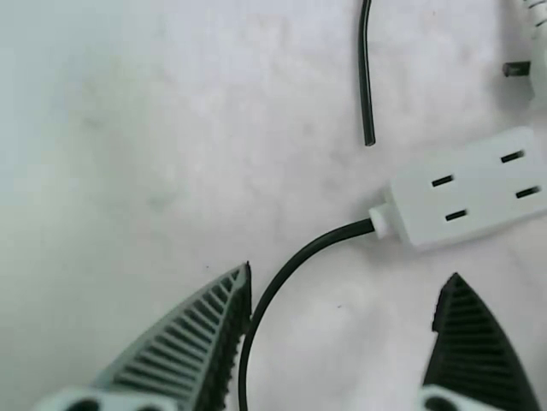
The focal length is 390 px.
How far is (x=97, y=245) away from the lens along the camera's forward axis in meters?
0.17

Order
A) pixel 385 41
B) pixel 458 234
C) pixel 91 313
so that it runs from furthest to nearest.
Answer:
1. pixel 91 313
2. pixel 385 41
3. pixel 458 234

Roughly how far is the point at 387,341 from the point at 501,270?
48mm

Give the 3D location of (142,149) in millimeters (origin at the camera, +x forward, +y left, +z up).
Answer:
(170, 58, 25)

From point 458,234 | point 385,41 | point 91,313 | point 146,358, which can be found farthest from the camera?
point 91,313

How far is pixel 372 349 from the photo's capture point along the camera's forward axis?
0.15 meters

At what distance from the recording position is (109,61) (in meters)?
0.18

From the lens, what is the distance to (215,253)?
161 mm

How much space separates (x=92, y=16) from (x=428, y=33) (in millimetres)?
147

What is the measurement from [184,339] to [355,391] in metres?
0.09

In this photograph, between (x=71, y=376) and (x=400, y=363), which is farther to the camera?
(x=71, y=376)

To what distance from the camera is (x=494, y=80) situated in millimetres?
141

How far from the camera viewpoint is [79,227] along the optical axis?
0.18 metres

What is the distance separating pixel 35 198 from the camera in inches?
7.13

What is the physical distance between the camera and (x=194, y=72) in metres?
0.17

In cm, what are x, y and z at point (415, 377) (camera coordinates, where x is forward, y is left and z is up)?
(14.3, -5.2, -6.3)

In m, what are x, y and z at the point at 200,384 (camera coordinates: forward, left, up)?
(0.079, 0.015, -0.036)

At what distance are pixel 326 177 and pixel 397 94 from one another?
4.1 centimetres

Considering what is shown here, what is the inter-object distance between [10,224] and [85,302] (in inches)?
2.13

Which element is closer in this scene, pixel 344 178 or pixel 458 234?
pixel 458 234

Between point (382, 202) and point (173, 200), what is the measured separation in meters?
0.09

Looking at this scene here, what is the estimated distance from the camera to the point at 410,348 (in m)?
0.14
